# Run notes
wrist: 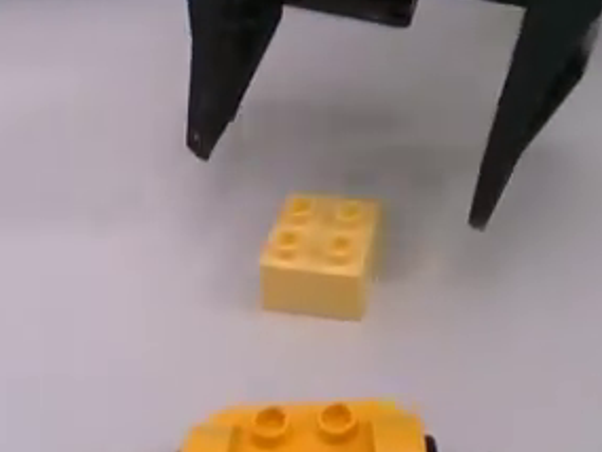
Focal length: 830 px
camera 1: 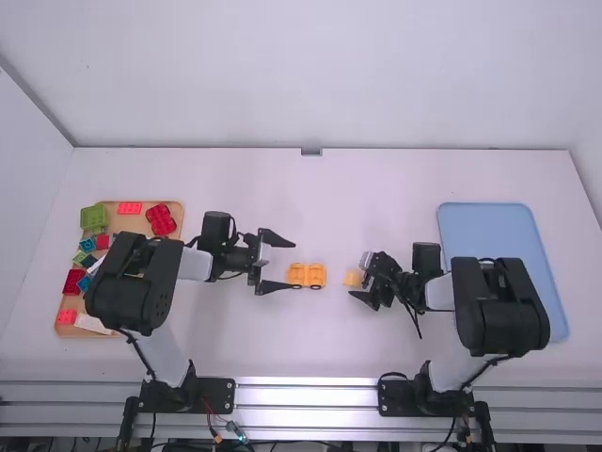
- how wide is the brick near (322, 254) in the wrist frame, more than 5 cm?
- no
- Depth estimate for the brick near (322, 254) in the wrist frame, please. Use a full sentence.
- Looking through the camera, the brick near (322, 254) in the wrist frame is about 25.0 cm away.
